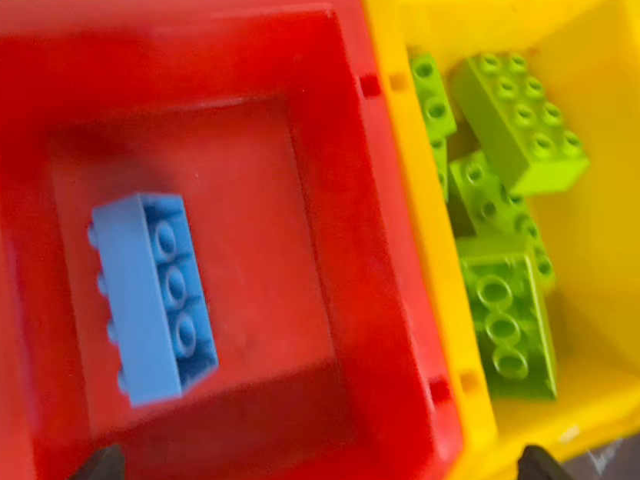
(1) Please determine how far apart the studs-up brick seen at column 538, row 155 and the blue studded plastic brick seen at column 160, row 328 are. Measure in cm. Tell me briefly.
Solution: Roughly 16.0 centimetres in a straight line.
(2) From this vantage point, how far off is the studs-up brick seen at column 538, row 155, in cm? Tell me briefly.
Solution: Depth: 21.3 centimetres.
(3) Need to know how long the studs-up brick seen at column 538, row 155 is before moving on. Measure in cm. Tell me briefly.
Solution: Probably 6.7 centimetres.
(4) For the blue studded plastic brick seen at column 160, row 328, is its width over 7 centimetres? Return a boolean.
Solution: false
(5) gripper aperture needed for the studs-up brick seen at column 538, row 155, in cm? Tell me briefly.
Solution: Just about 3.5 centimetres.
